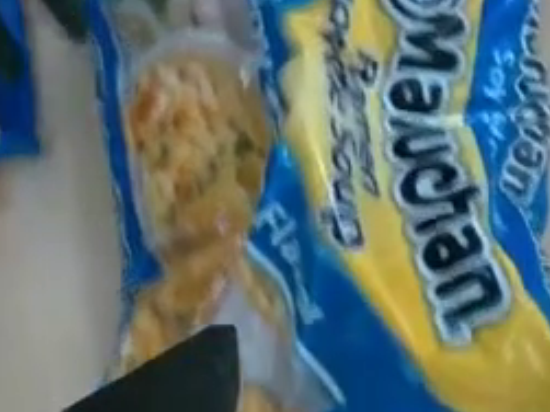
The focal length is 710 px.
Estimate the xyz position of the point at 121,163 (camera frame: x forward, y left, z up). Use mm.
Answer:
(177, 35, 10)

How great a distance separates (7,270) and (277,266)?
10.4cm

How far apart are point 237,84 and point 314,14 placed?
1.00 inches

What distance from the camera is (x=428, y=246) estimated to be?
0.414 feet

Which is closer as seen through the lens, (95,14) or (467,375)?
(467,375)

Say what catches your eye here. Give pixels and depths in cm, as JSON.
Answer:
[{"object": "blue-marked Maruchan packet", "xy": [338, 158], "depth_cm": 13.4}]

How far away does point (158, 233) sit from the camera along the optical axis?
165mm

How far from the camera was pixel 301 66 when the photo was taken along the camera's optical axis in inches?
5.61

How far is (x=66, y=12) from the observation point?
16.6 cm

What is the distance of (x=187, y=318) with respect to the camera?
14.9 cm

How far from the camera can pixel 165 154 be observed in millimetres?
169

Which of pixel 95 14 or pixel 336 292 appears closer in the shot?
pixel 336 292

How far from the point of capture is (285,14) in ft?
0.501

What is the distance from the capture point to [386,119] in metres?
0.137

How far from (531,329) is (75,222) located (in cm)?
13.2

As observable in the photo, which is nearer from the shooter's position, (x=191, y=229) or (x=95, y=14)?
(x=191, y=229)

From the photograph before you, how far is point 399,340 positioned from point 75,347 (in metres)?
0.105

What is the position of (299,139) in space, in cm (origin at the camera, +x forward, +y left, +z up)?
(13.5, -0.5, 1.2)
